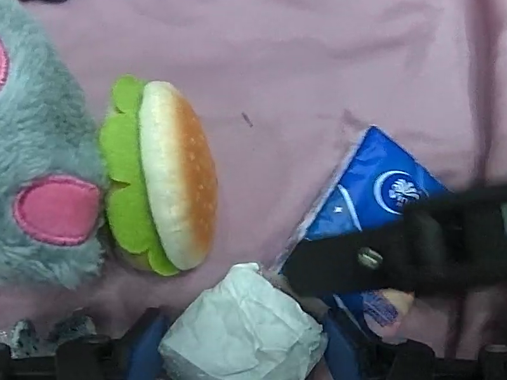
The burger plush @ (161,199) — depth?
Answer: 12.5 cm.
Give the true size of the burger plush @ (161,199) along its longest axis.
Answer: 5.8 cm.
